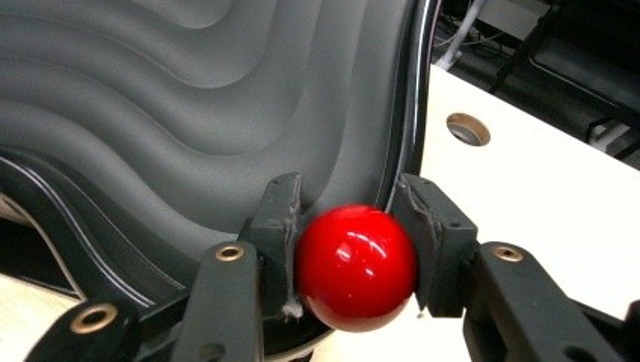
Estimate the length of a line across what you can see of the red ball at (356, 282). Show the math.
Actual size ≈ 3.3 cm
Edge pixels: (356, 205), (356, 331)
Size in pixels = 331 − 205 = 126 px
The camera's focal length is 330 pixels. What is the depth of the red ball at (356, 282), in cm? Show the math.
Depth = focal length × actual size / size in pixels = 330 × 3.3 / 126 = 8.6 cm
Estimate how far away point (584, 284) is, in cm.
26.0
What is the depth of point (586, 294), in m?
0.26
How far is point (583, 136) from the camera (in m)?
1.44
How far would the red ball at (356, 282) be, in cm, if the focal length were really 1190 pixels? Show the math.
Depth = focal length × actual size / size in pixels = 1190 × 3.3 / 126 = 31.2 cm
